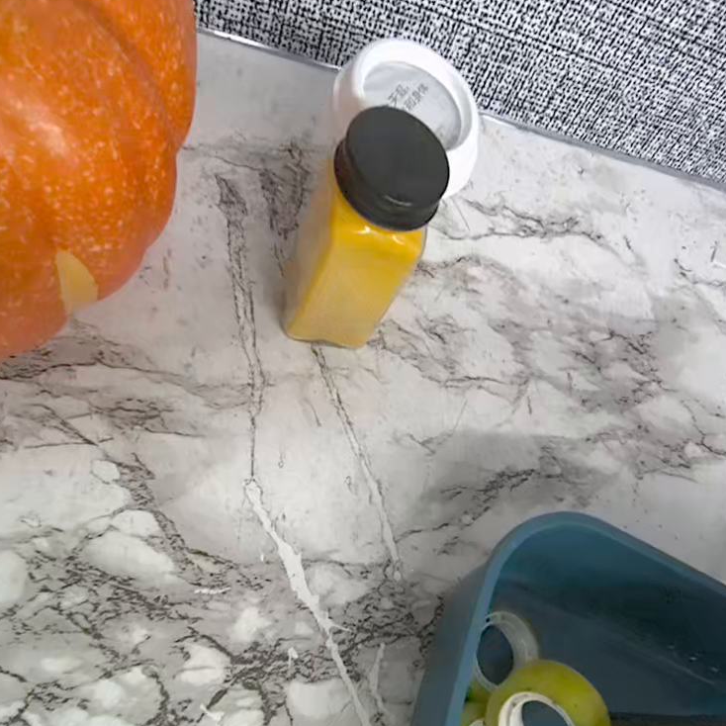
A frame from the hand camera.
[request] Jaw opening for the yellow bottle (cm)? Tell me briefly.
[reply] Something like 4.6 cm.
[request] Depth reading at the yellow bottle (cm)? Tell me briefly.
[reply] Estimated at 23.7 cm.
